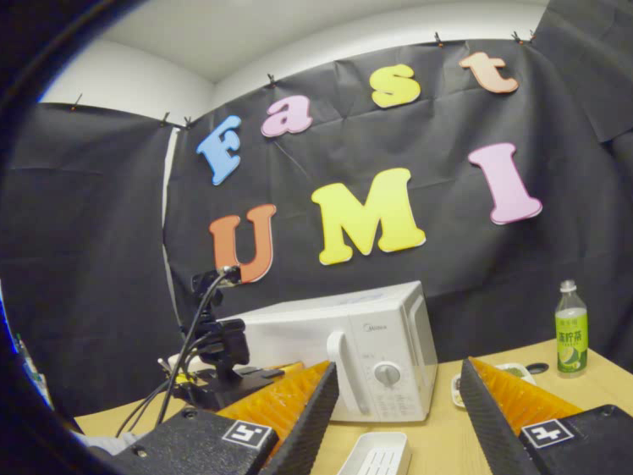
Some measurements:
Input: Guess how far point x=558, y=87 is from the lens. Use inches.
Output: Its depth is about 22.5 inches.
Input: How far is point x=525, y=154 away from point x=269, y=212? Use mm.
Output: They're about 919 millimetres apart.
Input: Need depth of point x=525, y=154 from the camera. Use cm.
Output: About 63.6 centimetres from the camera.
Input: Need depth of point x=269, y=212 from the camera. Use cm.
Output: I'd say 101.2 centimetres.
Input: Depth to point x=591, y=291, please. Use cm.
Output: The depth is 47.3 centimetres.
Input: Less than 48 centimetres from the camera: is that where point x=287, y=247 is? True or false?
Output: false
